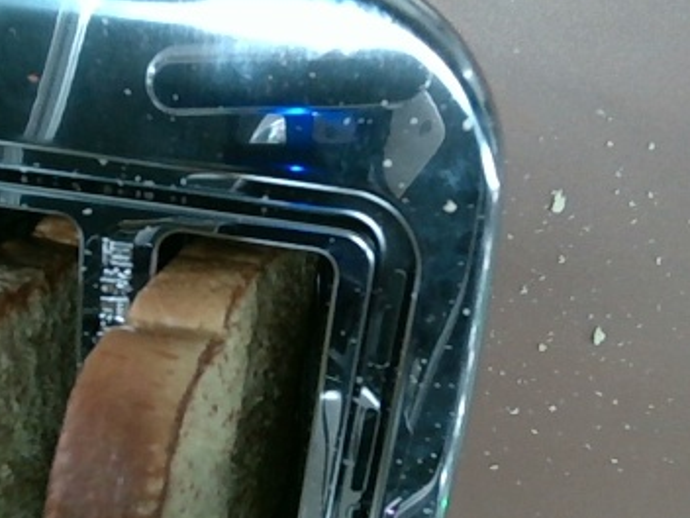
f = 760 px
Q1. What's the depth of the spot at x=349, y=208 in this frame (millimeters)? Answer in JSON.
A1. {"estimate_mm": 147}

Q2. how far past the spot at x=287, y=148 is the spot at x=604, y=424, depth-wise
Answer in millimeters. Answer in JSON.
A2. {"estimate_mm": 223}

Q3. Range to the spot at x=357, y=283 (millimeters)? Answer in JSON.
A3. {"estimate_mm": 153}

Q4. Let me know the depth of the spot at x=353, y=401. Answer in millimeters. Answer in JSON.
A4. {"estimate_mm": 160}

Q5. is the spot at x=589, y=479 nearer to camera compared to the spot at x=222, y=173
Answer in JSON.
A5. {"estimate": false}

Q6. How far apart, point to point, are the spot at x=287, y=148 and the spot at x=353, y=401 (millimeters)? Answer in JSON.
A6. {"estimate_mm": 55}

Q7. How far is the spot at x=222, y=173 located from the spot at x=349, y=208 (millimeters)? Answer in JSON.
A7. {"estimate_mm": 25}

